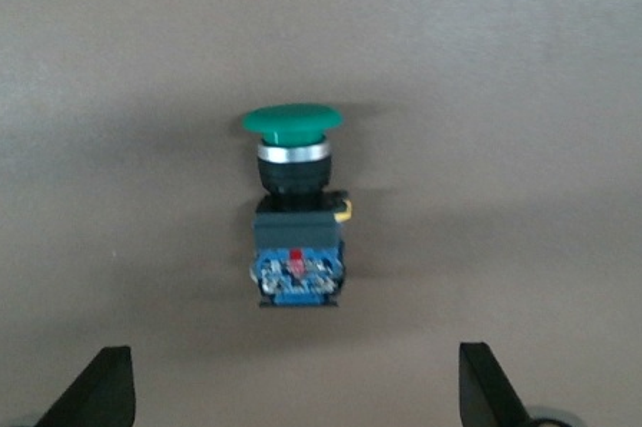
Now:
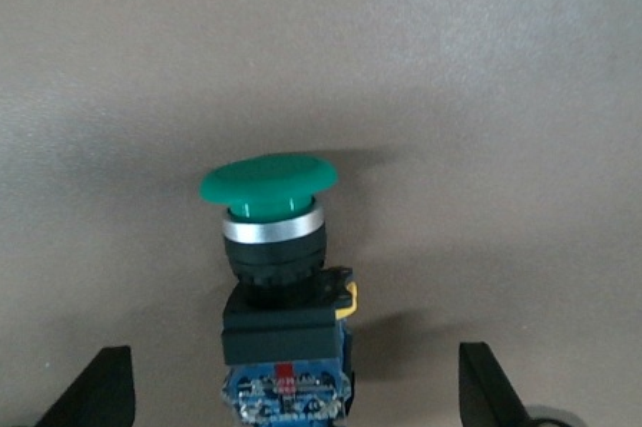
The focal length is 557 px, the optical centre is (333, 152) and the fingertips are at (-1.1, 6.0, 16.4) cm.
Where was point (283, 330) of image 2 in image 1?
[296, 226]
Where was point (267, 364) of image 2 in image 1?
[284, 249]
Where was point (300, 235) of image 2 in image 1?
[313, 159]
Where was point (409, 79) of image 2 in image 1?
[399, 53]
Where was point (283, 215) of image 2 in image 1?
[302, 143]
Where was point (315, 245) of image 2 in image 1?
[324, 168]
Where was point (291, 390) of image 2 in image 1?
[300, 269]
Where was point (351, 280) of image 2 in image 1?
[348, 198]
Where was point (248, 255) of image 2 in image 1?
[275, 171]
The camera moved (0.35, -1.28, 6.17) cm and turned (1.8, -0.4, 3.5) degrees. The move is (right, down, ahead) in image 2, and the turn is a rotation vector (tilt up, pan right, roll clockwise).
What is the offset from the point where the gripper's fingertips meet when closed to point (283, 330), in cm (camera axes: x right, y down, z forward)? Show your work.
Match in image 1: (296, 226)
Lens distortion: small
Corrected for the turn = (296, 226) rotated by (-1.8, 0.4, -3.5) degrees = (305, 246)
Shift in y = 246 - 330 = -84 px
Pixels from centre = 246 - 152 = 94 px
Depth = (focal length · move down - pixels from centre · move ahead) / shift = (557 · (-1.28) - 94 · 6.17) / (-84) = (-712.96 - 579.98) / (-84) = -1292.94 / (-84) = 15.4 cm
Right of the camera = (x - centre x) · depth / focal length = (283 - 333) · 15.4 / 557 = -1.4 cm
Down from the camera = (y - centre y) · depth / focal length = (330 - 152) · 15.4 / 557 = 4.9 cm
From the fingertips = (right, down, depth) - fingertips = (-1.4, 4.9, 15.4) - (-1.1, 6.0, 16.4) = (-0.3, -1.1, -1.0) cm
Between the fingers? maybe
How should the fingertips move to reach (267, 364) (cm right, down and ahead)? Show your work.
Match in image 1: (284, 249)
Lens distortion: small
Corrected for the turn = (284, 249) rotated by (-1.8, 0.4, -3.5) degrees = (294, 270)
Shift in y = 270 - 364 = -94 px
Pixels from centre = 270 - 152 = 118 px
Depth = (focal length · move down - pixels from centre · move ahead) / shift = (557 · (-1.28) - 118 · 6.17) / (-94) = (-712.96 - 728.06) / (-94) = -1441.02 / (-94) = 15.3 cm
Right of the camera = (x - centre x) · depth / focal length = (267 - 333) · 15.3 / 557 = -1.8 cm
Down from the camera = (y - centre y) · depth / focal length = (364 - 152) · 15.3 / 557 = 5.8 cm
From the fingertips = (right, down, depth) - fingertips = (-1.8, 5.8, 15.3) - (-1.1, 6.0, 16.4) = (-0.7, -0.2, -1.1) cm
Between the fingers? yes
